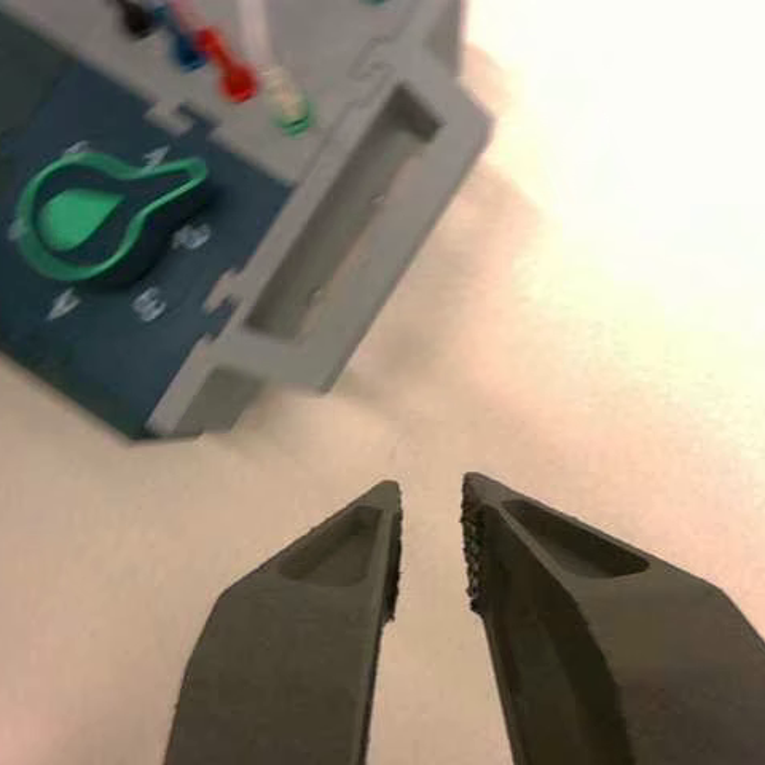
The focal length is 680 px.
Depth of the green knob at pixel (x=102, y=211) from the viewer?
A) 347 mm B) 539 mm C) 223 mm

C)

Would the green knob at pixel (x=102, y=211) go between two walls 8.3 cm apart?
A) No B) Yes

B)

